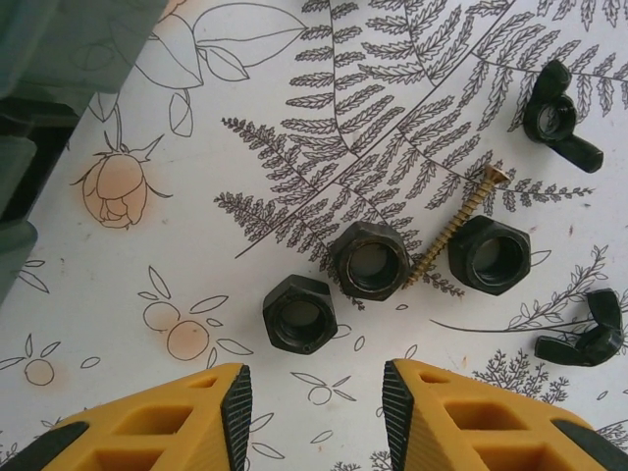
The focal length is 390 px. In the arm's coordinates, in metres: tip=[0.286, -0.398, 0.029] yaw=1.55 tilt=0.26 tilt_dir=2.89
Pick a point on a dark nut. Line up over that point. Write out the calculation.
Dark nut: at (299, 318)
Going straight down, the gripper lands at: (315, 363)
Offset right in the image ≈ -0.004 m
Offset up in the image ≈ 0.011 m
Image right, in the arm's axes = (cos(yaw), sin(yaw)) = (cos(1.55), sin(1.55)) = (0.021, 1.000)
Image up, in the arm's axes = (-sin(yaw), cos(yaw)) = (-1.000, 0.021)
Move = offset right × image right + offset up × image up = -0.004 × (0.021, 1.000) + 0.011 × (-1.000, 0.021) = (-0.011, -0.004) m
Target = tip + move = (0.286, -0.398) + (-0.011, -0.004) = (0.275, -0.402) m
Length of the move = √((-0.011)² + (-0.004)²) = 0.012 m
Lined up to begin with (within 0.02 m)? 0.012 < 0.02, so yes
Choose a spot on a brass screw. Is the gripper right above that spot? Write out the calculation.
Brass screw: at (494, 176)
Going straight down, the gripper lands at: (315, 363)
Offset right in the image ≈ 0.045 m
Offset up in the image ≈ 0.048 m
Image right, in the arm's axes = (cos(yaw), sin(yaw)) = (cos(1.55), sin(1.55)) = (0.021, 1.000)
Image up, in the arm's axes = (-sin(yaw), cos(yaw)) = (-1.000, 0.021)
Move = offset right × image right + offset up × image up = 0.045 × (0.021, 1.000) + 0.048 × (-1.000, 0.021) = (-0.047, 0.046) m
Target = tip + move = (0.286, -0.398) + (-0.047, 0.046) = (0.239, -0.352) m
Length of the move = √((-0.047)² + 0.046²) = 0.066 m
Lined up (within 0.02 m)? 0.066 ≥ 0.02, so no
